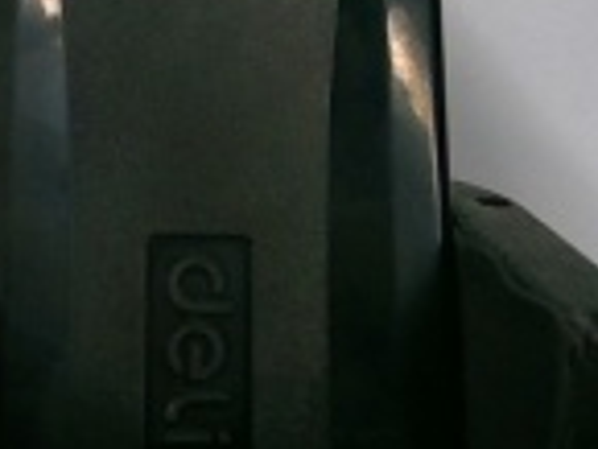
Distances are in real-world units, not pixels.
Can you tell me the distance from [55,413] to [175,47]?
0.033 meters

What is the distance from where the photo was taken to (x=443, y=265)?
83mm

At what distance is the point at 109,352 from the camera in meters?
0.074

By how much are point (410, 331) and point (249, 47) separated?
0.092 feet

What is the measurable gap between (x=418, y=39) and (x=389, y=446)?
0.117 feet

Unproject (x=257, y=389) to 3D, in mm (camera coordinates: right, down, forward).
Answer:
(-4, 14, 76)

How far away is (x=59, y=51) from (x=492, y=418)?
0.154 ft

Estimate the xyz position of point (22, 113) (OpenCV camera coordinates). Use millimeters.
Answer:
(-24, -10, 76)

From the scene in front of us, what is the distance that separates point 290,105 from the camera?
8.1cm

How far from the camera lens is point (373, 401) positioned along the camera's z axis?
0.078m

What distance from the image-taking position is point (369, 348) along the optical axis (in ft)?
0.260

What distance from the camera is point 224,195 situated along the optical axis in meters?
0.078

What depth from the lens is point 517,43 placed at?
0.595ft

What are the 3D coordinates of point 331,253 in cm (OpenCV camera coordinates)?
(0.2, 0.2, 8.0)

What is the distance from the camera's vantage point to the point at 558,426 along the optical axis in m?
0.069

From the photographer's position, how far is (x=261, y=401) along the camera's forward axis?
7.6 centimetres
